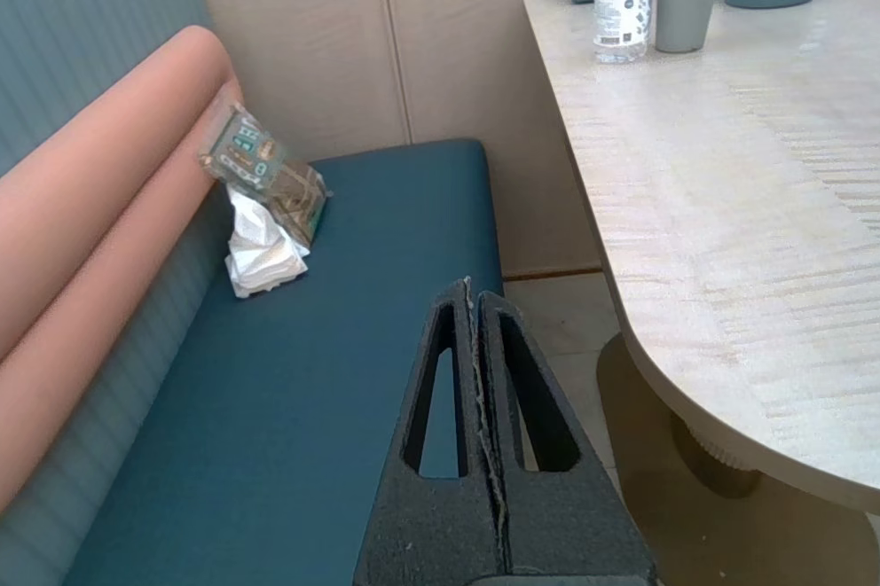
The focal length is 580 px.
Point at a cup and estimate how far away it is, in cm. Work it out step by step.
Position in the image: (685, 41)
Opposite edges: (656, 26), (707, 26)
Span in pixels = 707 - 656 = 51 px
Physical span ≈ 6.3 cm
Distance from the camera = focal length · physical span / span in pixels = 580 · 6.3 / 51 = 71.6 cm
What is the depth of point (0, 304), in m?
0.59
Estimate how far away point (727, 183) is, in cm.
49.5
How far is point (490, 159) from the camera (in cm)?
152.3
